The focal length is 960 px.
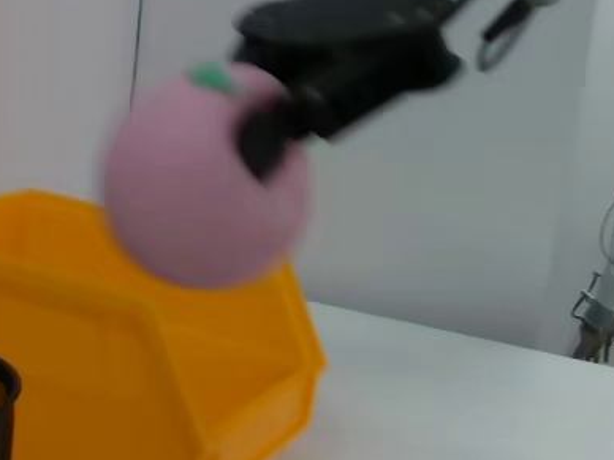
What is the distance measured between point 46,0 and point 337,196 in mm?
312

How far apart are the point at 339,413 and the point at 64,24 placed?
0.37m

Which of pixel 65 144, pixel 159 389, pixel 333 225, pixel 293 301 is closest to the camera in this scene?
pixel 159 389

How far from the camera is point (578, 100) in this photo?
83.3 centimetres

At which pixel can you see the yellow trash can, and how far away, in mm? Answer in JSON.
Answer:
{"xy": [92, 345], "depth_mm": 444}

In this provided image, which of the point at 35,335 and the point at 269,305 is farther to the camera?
the point at 269,305

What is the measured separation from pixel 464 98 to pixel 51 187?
362 mm

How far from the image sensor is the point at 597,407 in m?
0.72

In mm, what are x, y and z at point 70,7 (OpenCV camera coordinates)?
(-189, -178, 759)

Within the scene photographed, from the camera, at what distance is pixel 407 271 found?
88.4cm

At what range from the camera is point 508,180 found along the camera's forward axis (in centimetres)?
85.4

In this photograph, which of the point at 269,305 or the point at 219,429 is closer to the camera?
the point at 219,429

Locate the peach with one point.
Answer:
(195, 188)

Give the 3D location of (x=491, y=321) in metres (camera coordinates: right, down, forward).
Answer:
(0.165, 0.082, 0.878)

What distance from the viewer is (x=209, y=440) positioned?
42.8 cm

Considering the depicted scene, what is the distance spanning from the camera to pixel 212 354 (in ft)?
1.85

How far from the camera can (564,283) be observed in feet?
7.51

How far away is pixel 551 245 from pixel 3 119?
47.4 cm

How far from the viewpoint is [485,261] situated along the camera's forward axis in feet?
2.85
